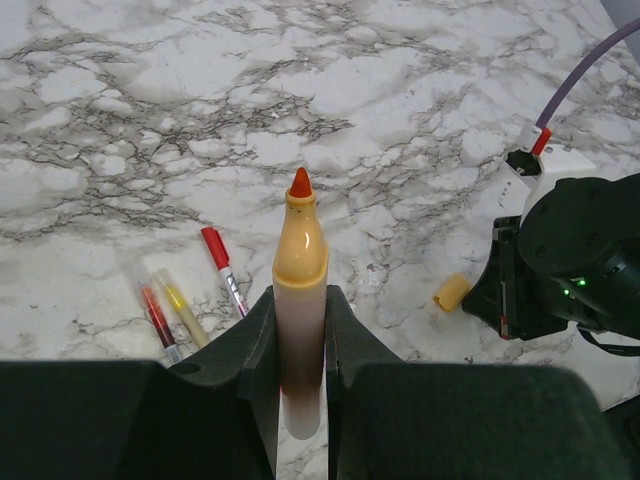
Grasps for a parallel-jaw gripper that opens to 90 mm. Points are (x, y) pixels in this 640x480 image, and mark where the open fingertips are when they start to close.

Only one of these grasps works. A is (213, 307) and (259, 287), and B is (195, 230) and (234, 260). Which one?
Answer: A

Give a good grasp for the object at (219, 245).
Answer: [[197, 285], [254, 263]]

